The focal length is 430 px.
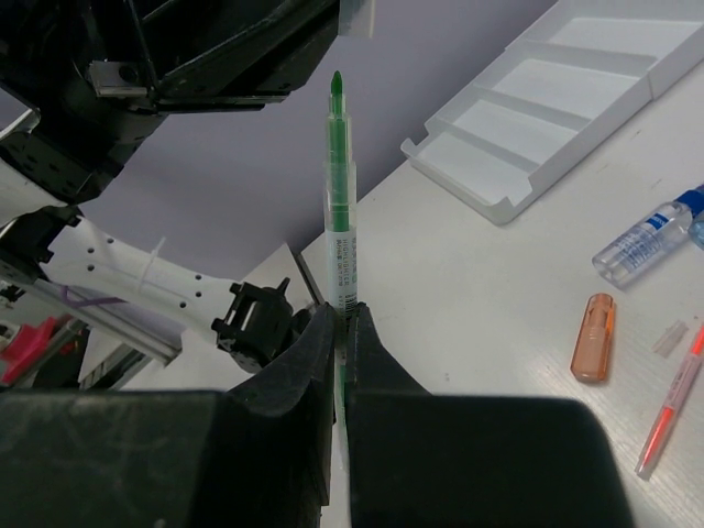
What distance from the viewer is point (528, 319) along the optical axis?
43.4cm

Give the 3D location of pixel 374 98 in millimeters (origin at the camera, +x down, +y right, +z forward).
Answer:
(-275, 22, 728)

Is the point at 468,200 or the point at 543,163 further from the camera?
the point at 468,200

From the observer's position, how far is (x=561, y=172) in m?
0.515

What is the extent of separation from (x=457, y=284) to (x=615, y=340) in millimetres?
183

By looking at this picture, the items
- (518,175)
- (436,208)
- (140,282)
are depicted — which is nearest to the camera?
(140,282)

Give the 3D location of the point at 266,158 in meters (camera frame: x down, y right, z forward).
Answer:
(-0.169, -0.157, 0.713)

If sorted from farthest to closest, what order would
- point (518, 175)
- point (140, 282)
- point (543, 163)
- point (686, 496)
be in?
1. point (518, 175)
2. point (543, 163)
3. point (140, 282)
4. point (686, 496)

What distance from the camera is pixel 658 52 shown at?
54.9cm

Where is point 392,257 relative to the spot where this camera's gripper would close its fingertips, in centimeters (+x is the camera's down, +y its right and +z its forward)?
(-2.3, 4.9, 46.6)

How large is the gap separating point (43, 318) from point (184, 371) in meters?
0.733

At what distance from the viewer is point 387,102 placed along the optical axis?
2.424 ft

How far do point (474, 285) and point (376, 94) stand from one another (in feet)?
1.299

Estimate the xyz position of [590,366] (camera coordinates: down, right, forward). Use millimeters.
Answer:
(90, 193, 362)

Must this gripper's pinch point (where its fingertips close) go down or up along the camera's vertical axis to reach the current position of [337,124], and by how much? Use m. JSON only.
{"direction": "up", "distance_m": 0.057}

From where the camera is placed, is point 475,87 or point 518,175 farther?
point 475,87

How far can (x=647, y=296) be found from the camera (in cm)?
38.1

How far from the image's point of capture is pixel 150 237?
0.708 metres

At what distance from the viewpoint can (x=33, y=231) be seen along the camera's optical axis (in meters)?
0.431

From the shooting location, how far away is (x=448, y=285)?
0.524 metres

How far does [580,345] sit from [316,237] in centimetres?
53.0

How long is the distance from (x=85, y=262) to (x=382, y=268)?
1.176 feet

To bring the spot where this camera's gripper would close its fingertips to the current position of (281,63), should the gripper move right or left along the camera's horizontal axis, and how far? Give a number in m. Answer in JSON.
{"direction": "left", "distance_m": 0.022}

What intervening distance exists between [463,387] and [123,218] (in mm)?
574

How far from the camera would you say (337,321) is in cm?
12.9

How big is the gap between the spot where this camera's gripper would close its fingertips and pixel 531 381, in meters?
0.309

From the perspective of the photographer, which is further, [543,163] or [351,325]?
[543,163]
